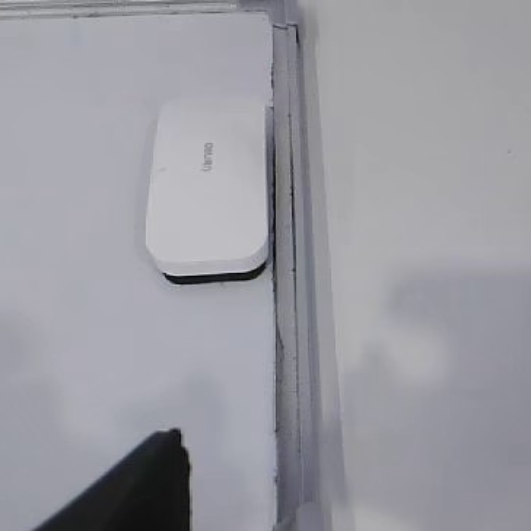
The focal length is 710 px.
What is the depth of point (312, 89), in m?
0.445
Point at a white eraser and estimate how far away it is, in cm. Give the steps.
Location: (207, 200)
Opposite edges: (149, 190), (266, 190)
Span in pixels = 266 − 149 = 117 px
Real span ≈ 6.0 cm
Depth = focal length × real span / span in pixels = 710 × 6.0 / 117 = 36.4 cm
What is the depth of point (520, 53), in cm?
47.0
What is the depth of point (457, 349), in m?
0.335
